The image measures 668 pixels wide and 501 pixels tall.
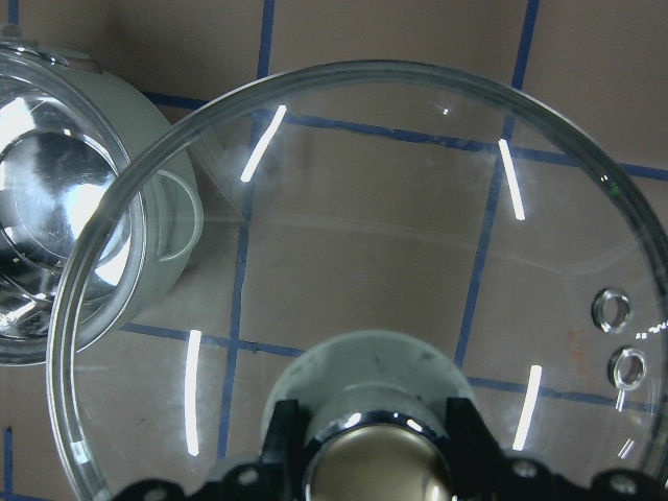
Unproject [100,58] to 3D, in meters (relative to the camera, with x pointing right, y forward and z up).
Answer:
(-0.222, 0.456, 0.181)

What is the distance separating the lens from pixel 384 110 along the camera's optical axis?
0.454 meters

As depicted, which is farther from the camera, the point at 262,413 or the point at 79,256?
the point at 262,413

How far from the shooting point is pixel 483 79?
0.570 ft

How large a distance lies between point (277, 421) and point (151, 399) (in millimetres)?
448

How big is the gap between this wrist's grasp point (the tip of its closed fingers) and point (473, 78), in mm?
126

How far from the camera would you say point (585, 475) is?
1.474ft

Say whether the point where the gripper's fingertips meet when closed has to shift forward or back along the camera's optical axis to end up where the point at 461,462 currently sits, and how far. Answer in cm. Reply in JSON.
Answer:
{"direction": "back", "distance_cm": 2.8}

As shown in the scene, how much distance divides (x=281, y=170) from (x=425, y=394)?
35.6 cm

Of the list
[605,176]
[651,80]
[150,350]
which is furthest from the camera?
[150,350]

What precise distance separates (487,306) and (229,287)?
265mm

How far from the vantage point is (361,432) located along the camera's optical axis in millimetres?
123

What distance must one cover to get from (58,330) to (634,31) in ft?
1.643

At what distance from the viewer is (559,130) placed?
0.175 m

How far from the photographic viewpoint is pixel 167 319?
20.12 inches

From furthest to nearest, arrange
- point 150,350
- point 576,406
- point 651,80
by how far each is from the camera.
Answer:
point 150,350, point 576,406, point 651,80

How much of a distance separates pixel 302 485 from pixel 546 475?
0.059 metres

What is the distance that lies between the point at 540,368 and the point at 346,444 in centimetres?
43.4

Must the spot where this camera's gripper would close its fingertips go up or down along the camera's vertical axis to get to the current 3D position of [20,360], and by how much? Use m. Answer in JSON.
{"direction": "down", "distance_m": 0.030}

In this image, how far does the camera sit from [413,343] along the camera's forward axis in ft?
0.486

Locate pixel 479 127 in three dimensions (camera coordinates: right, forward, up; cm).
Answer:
(13.3, 45.1, 11.4)

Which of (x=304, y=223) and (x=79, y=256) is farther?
(x=304, y=223)

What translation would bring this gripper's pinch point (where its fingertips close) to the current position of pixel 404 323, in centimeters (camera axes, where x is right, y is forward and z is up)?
(5.8, 34.0, -1.7)

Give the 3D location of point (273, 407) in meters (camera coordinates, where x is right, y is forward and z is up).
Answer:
(-0.020, 0.154, -0.050)

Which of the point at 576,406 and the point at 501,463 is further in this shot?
the point at 576,406

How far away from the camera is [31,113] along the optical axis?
0.415m

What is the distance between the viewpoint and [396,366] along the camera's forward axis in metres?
0.144
